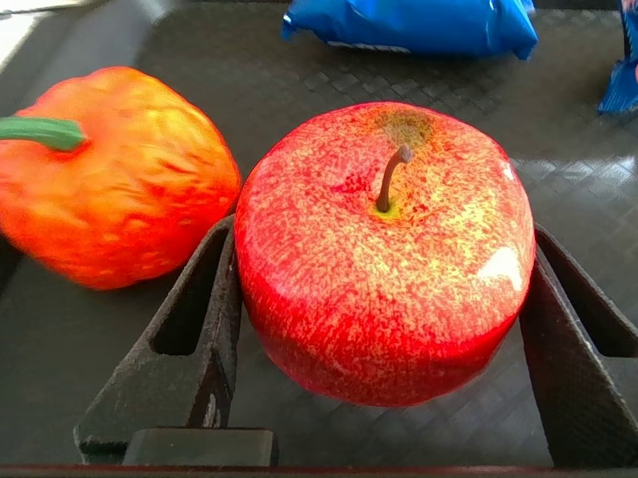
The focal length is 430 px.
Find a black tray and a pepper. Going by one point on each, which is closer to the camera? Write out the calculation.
Black tray: at (48, 372), depth ≈ 16.8 cm
Pepper: at (107, 176), depth ≈ 13.4 cm
Comparison: 13.4 < 16.8
Closer to the camera: pepper
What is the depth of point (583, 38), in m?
0.222
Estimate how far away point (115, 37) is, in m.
0.248
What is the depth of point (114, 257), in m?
0.143
